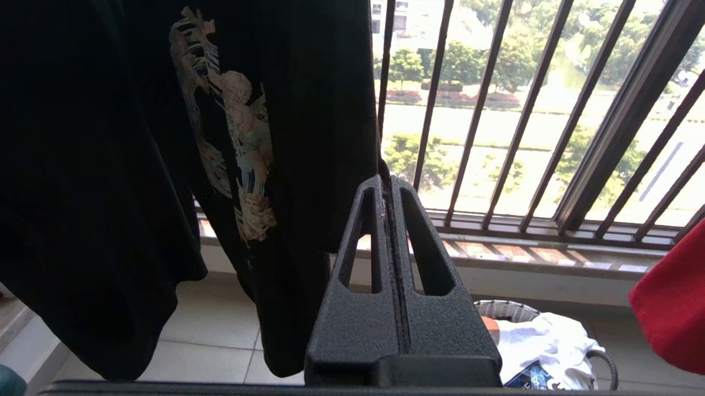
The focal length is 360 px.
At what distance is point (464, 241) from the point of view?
127.9cm

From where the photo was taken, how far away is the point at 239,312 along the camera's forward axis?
1300 millimetres

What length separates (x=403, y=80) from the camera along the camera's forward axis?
3.308 ft

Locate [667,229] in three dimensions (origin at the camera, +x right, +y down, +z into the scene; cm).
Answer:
(113.9, 10.1, 127.3)

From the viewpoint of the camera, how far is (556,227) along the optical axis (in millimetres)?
1278

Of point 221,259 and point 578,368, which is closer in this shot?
point 578,368

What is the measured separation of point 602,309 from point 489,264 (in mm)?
522

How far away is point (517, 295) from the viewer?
1.338 metres

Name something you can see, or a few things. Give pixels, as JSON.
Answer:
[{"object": "black T-shirt", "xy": [138, 138]}]

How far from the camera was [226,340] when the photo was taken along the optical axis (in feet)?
4.045

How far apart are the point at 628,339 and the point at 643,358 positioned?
70mm

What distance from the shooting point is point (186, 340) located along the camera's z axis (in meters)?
1.226

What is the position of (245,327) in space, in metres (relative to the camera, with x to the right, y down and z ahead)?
(-0.374, 0.448, 1.265)

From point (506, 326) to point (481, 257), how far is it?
1.193 ft

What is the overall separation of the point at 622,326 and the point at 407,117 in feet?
3.688

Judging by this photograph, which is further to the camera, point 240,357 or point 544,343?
point 240,357

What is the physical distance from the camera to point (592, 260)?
122.1cm
